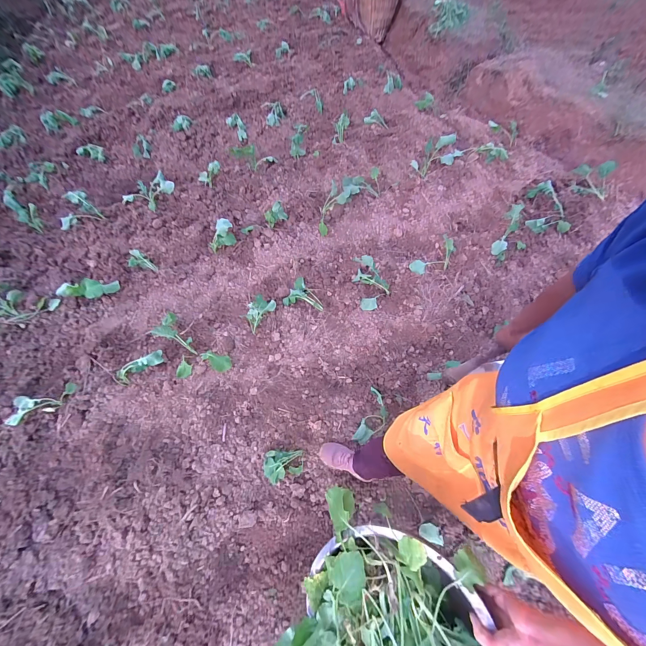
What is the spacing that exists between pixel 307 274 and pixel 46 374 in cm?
146.2

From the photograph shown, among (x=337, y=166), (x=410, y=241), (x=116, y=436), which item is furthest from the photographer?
(x=337, y=166)

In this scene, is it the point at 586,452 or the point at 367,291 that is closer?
the point at 586,452

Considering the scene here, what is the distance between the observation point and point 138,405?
4.455 ft

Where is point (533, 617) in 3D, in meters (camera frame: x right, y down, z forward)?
(0.304, 0.425, 0.399)

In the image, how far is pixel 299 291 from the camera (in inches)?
58.30

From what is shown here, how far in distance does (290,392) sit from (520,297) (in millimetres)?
1283

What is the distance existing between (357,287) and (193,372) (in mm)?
970

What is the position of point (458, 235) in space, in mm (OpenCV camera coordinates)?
(805, -516, 1641)

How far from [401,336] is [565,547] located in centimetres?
121.3

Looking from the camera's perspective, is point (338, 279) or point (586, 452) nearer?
point (586, 452)

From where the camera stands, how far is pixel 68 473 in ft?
4.222

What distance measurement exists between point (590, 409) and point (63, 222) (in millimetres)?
2685

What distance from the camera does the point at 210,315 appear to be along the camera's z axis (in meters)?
1.578

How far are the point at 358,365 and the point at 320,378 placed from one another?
0.194 meters

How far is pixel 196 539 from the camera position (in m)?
1.077

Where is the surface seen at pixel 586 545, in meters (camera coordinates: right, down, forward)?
(0.187, 0.158, 0.197)

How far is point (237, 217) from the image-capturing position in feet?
6.139

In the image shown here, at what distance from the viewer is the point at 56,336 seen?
1.544 meters

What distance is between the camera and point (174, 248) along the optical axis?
180.4 centimetres

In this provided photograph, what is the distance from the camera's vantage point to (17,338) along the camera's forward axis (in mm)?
1520

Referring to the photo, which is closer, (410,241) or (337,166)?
(410,241)

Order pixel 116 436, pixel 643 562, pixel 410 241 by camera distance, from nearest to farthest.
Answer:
pixel 643 562
pixel 116 436
pixel 410 241
